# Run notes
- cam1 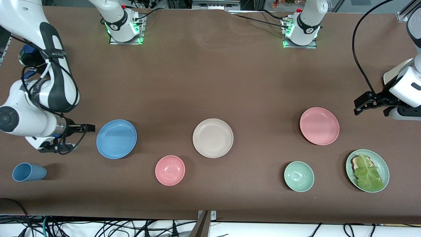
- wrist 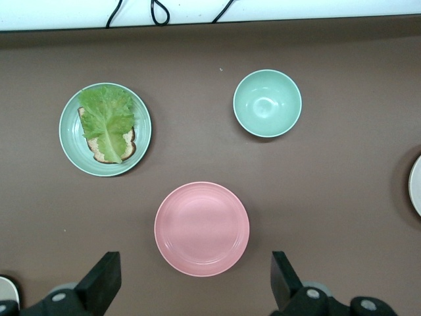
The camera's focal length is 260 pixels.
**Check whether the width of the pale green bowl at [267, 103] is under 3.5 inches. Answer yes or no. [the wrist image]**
No.

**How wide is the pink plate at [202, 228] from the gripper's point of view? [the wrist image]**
7.7 inches.

